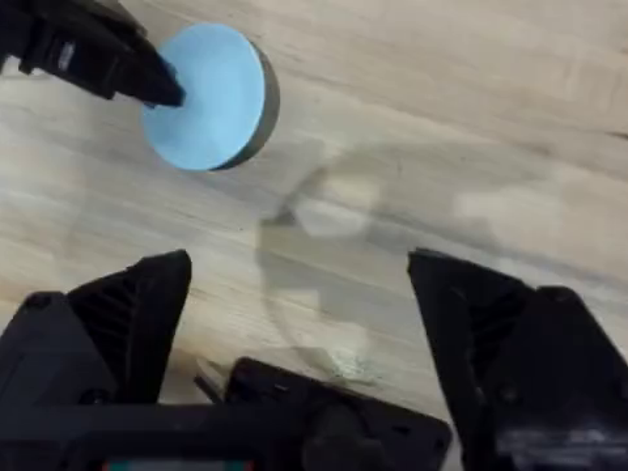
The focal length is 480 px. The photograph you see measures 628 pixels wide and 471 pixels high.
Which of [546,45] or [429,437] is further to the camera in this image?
[429,437]

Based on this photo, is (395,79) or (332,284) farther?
(332,284)

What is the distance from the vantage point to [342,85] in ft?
1.27

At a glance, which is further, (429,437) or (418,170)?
(429,437)

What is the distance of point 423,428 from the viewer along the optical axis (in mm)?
426

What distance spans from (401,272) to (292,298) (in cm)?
9.6

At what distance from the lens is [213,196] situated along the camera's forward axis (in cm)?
40.6

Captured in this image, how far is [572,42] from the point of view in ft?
1.24

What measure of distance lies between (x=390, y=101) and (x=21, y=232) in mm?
340

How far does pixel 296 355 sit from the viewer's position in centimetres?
42.6

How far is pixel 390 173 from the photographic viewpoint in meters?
0.40

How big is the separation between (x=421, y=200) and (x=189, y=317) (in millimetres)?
226

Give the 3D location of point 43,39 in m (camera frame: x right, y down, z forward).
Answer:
(-0.169, -0.123, 0.291)

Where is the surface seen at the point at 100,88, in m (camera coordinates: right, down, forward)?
(-0.144, -0.099, 0.315)

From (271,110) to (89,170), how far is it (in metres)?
0.17

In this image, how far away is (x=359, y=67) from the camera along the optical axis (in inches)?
15.17

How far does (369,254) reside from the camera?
410 mm

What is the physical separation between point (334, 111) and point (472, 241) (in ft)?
0.52

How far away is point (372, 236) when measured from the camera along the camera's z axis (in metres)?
0.41

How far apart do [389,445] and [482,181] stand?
242 millimetres

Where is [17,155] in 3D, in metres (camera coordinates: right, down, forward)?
(-0.257, -0.070, 0.405)
